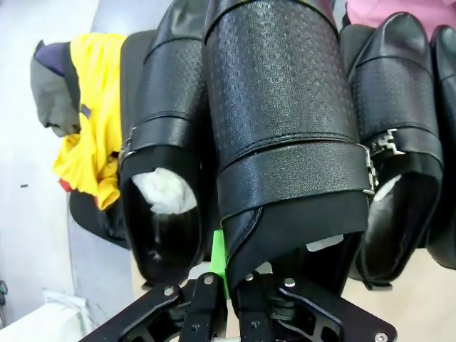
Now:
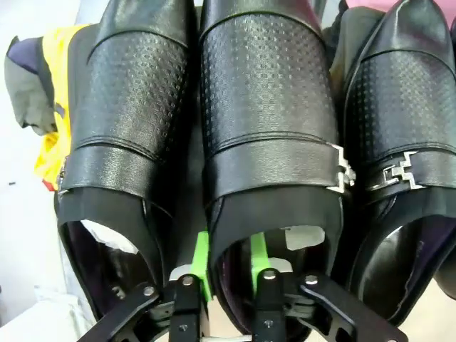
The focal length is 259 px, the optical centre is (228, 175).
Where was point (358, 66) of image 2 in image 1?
[353, 70]
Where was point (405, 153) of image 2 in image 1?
[388, 130]
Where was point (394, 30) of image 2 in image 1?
[381, 41]
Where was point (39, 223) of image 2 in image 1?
[50, 225]
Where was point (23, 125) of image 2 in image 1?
[46, 125]
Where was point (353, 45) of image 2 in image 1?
[349, 54]
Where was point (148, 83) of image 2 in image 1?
[201, 76]
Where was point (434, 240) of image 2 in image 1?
[421, 204]
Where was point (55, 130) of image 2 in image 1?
[76, 132]
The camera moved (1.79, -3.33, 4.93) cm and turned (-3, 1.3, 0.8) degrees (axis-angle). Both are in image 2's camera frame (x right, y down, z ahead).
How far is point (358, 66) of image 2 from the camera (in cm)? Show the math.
Same point in image 1: (353, 70)
Lens distortion: too large to triangulate
Depth ≈ 16.8 cm
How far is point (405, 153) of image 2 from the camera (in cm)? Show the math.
Same point in image 1: (388, 130)
Lens distortion: too large to triangulate
Depth ≈ 12.7 cm
